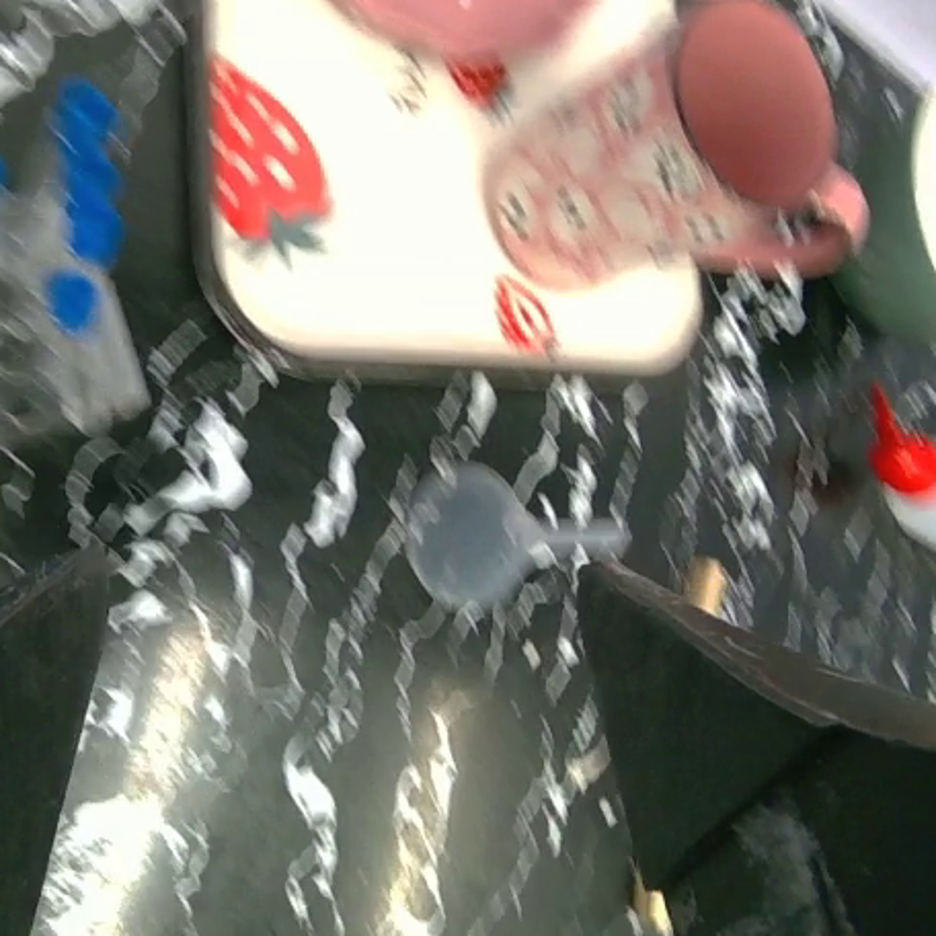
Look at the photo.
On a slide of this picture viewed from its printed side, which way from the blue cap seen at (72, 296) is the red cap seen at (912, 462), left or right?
Right
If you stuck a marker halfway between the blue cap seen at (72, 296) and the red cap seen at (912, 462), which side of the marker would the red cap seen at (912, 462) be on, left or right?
Right
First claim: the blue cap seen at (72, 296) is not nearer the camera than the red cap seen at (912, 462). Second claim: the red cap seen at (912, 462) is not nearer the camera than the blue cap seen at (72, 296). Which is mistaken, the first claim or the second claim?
The first claim
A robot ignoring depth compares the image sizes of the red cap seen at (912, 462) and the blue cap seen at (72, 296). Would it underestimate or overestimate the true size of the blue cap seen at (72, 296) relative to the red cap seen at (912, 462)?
Overestimate
